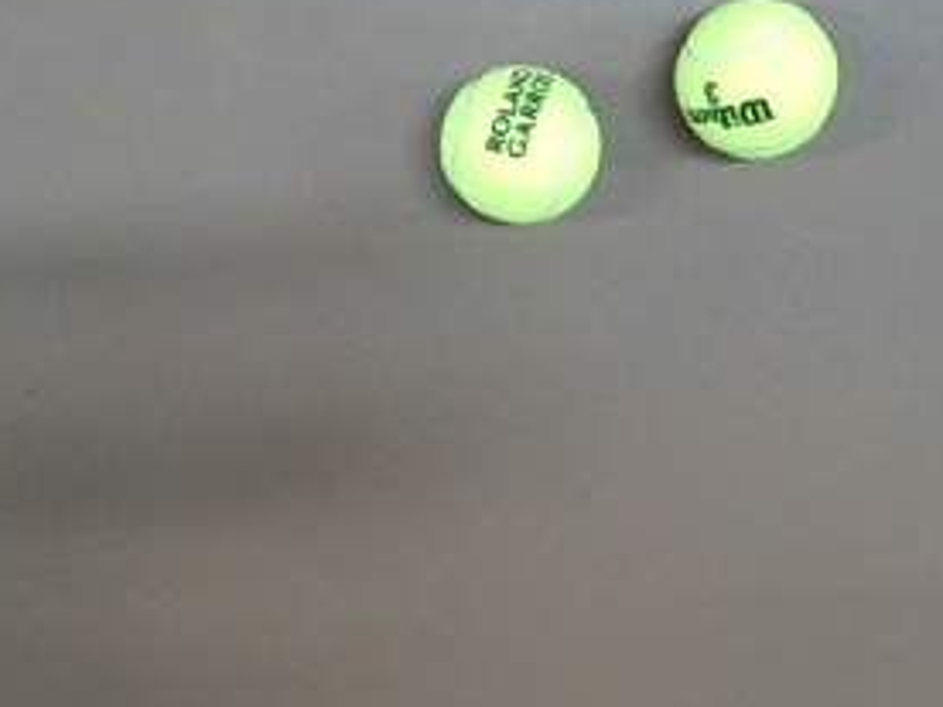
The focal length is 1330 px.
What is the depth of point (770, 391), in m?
0.62
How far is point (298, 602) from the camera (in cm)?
64.6
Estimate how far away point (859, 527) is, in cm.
63.5
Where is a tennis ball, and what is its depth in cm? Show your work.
Pixel: (517, 134)
Edges: (442, 145), (599, 145)
Apparent size = 599 − 442 = 157 px
True size ≈ 6.6 cm
Depth = focal length × true size / apparent size = 1330 × 6.6 / 157 = 55.9 cm
